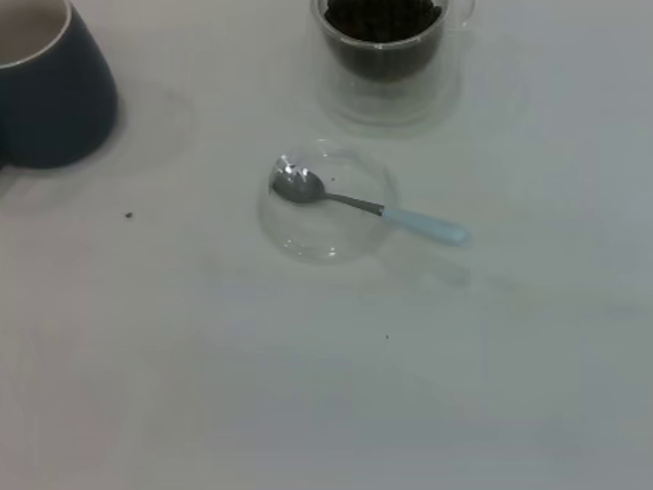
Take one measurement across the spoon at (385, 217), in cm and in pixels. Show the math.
Physical size ≈ 12.5 cm
Opposite edges: (274, 174), (455, 244)
Size in the image = sqrt((455 - 274)^2 + (244 - 174)^2) = 194 px
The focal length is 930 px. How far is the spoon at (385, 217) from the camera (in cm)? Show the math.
Distance from the camera = focal length * physical size / size in the image = 930 * 12.5 / 194 = 59.9 cm
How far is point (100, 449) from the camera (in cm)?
49.7
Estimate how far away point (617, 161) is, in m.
0.603
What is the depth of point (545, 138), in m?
0.614
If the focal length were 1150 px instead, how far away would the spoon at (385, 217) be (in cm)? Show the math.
Distance from the camera = focal length * physical size / size in the image = 1150 * 12.5 / 194 = 74.1 cm
